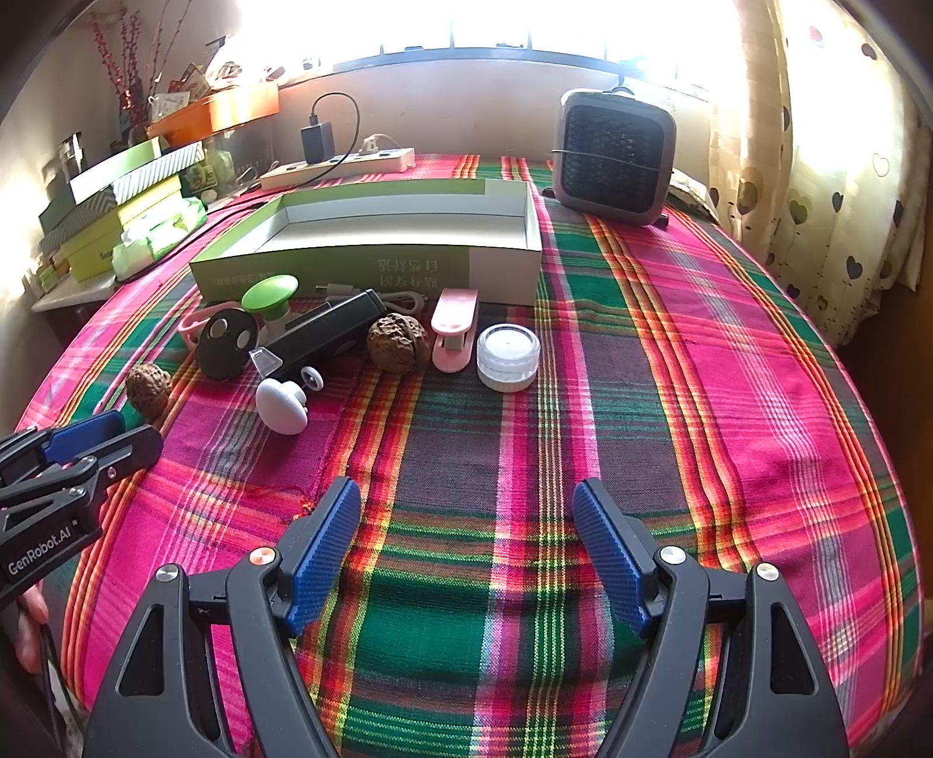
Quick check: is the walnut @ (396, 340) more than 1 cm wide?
yes

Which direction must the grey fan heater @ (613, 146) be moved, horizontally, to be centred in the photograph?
left

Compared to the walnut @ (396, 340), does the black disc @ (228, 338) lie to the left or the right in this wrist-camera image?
left

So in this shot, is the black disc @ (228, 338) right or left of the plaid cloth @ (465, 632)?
left

